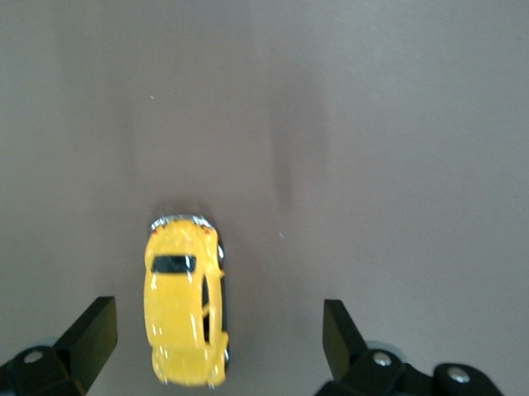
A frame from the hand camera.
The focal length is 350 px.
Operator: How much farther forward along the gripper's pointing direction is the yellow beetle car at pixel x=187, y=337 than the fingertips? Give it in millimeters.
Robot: 28 mm
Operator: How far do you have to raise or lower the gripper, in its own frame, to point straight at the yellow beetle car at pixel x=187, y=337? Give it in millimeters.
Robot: Down 32 mm
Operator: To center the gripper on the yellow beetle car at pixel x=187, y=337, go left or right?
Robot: Left
